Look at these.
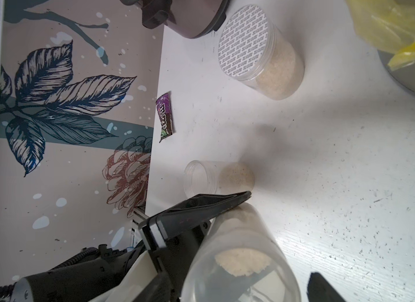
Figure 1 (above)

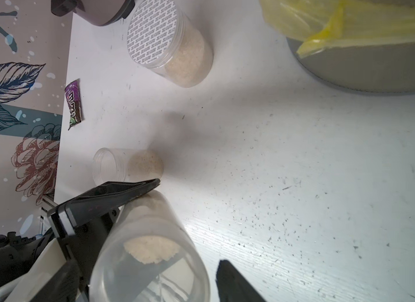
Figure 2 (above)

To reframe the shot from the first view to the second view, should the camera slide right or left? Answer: Right
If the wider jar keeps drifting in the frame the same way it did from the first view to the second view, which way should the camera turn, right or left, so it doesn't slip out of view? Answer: Left
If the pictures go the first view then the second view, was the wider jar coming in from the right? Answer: Yes
